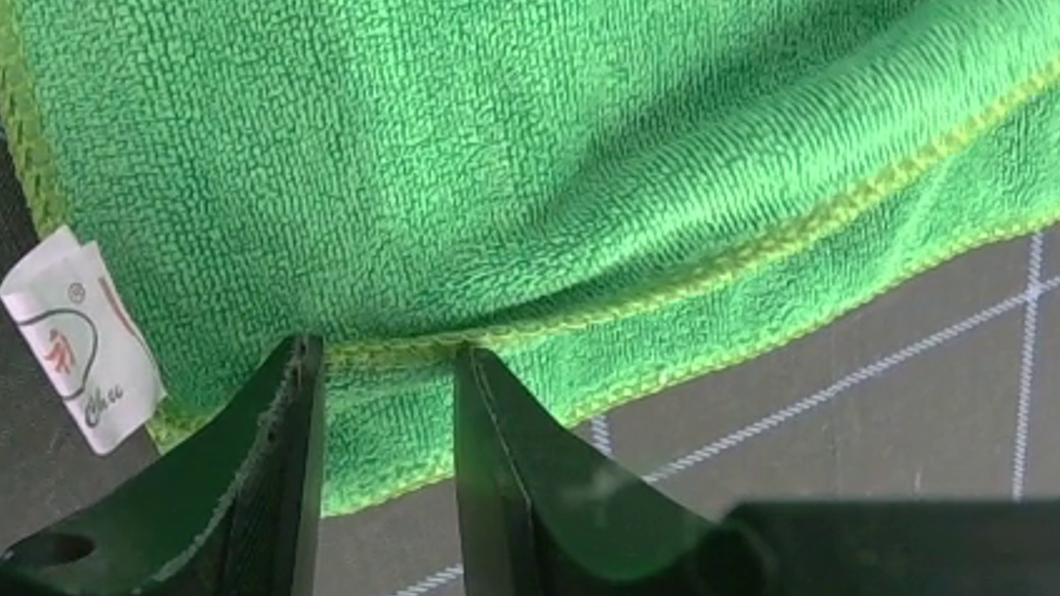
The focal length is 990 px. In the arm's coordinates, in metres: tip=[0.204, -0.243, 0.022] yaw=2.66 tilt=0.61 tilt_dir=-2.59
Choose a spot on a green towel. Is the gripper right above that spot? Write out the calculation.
Green towel: at (582, 3)
Spot straight below the gripper: (375, 347)
Error right in the image ≈ 0.033 m
Error up in the image ≈ 0.052 m
Image right, in the arm's axes = (cos(yaw), sin(yaw)) = (cos(2.66), sin(2.66)) = (-0.886, 0.463)
Image up, in the arm's axes = (-sin(yaw), cos(yaw)) = (-0.463, -0.886)
Move = error right · image right + error up · image up = 0.033 · (-0.886, 0.463) + 0.052 · (-0.463, -0.886) = (-0.053, -0.031) m
Goal = tip + move = (0.204, -0.243) + (-0.053, -0.031) = (0.151, -0.274) m
Length of the move = √((-0.053)² + (-0.031)²) = 0.061 m
Lined up (within 0.02 m)? 0.061 ≥ 0.02, so no
